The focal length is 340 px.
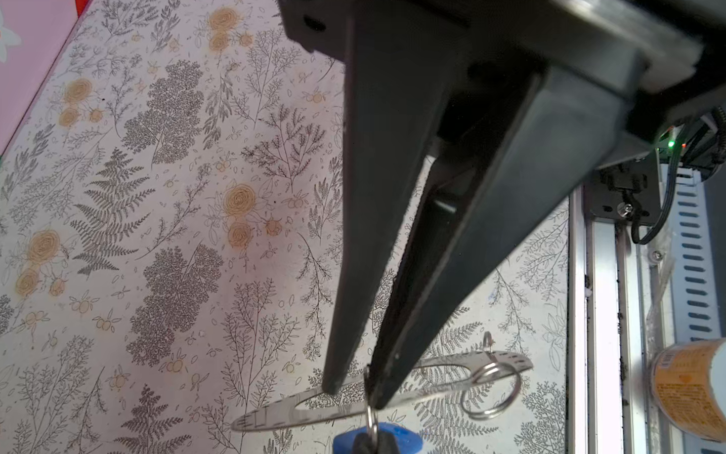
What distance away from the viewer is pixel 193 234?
0.400 metres

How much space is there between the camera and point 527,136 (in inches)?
2.46

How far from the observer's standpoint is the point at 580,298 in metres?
0.324

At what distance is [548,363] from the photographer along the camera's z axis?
0.306 metres

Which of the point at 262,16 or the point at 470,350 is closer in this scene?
the point at 470,350

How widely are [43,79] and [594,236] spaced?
770 mm

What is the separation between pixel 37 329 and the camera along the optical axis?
1.242ft

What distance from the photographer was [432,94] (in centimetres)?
6.3

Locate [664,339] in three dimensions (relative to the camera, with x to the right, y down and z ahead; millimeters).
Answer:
(283, 99, 299)

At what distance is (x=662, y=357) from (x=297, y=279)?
1.158 feet

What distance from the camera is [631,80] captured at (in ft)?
0.206

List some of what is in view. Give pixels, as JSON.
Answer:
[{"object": "keyring", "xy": [283, 416]}]

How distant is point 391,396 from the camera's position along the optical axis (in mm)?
82

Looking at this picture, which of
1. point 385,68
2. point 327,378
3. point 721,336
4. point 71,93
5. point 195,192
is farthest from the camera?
point 71,93

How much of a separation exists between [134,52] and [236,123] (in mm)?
209

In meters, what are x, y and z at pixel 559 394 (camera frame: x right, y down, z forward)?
(0.182, 0.145, 0.295)

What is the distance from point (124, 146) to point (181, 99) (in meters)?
0.091
